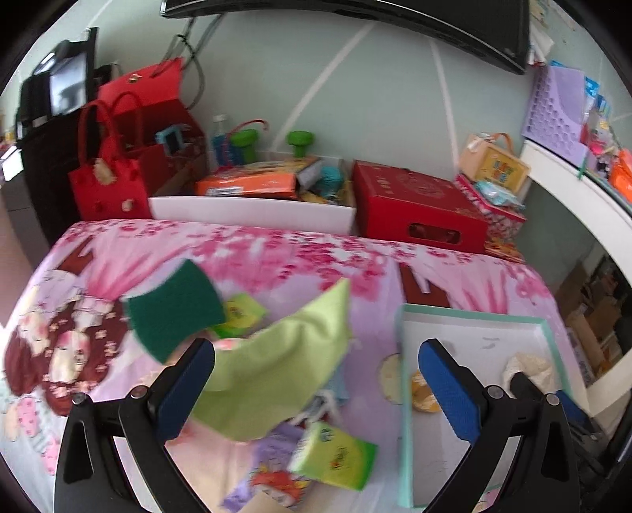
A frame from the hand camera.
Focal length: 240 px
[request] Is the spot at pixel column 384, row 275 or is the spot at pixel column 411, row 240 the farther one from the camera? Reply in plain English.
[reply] It's the spot at pixel column 411, row 240.
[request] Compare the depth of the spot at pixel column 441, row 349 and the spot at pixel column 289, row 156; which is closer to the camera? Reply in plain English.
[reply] The spot at pixel column 441, row 349 is closer to the camera.
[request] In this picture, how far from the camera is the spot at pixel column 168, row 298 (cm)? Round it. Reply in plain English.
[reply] Estimated at 20 cm.
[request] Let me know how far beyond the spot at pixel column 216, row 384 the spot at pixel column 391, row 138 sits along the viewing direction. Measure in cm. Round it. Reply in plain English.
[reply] 47 cm more distance.
